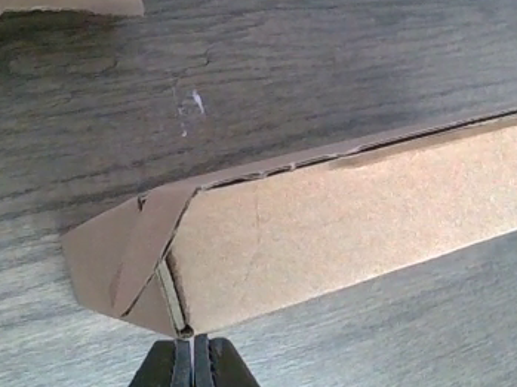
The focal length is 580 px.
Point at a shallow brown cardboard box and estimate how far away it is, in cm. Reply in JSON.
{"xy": [215, 251], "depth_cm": 11.7}
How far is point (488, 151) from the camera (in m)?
0.146
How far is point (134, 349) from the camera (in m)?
0.243
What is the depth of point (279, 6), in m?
0.298
